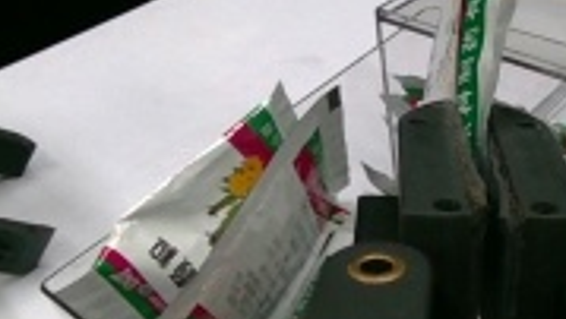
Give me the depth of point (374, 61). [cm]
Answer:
25.0 cm
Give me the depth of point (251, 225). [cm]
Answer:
18.7 cm
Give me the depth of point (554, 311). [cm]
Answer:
7.7 cm
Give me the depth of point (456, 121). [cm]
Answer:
10.7 cm
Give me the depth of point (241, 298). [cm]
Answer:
19.8 cm
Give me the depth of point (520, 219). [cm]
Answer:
7.6 cm
